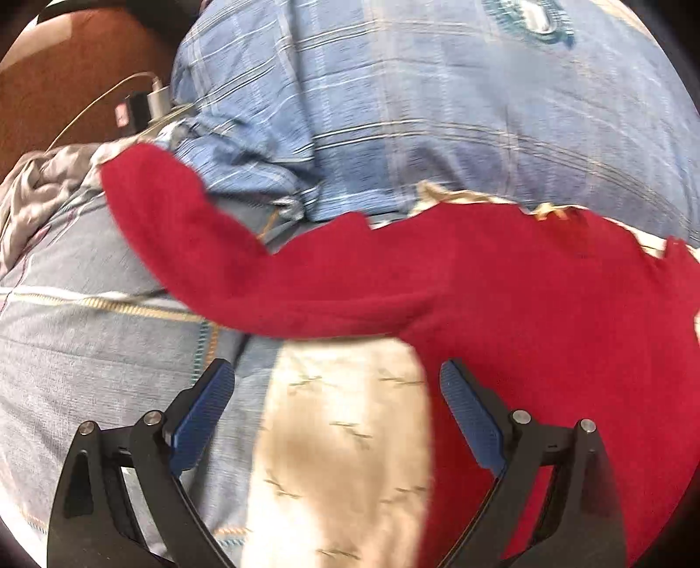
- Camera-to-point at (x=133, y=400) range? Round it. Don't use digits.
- thirteen centimetres
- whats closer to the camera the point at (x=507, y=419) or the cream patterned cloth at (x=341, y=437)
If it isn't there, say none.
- the point at (x=507, y=419)
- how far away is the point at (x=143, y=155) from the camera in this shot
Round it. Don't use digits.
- twenty-one centimetres
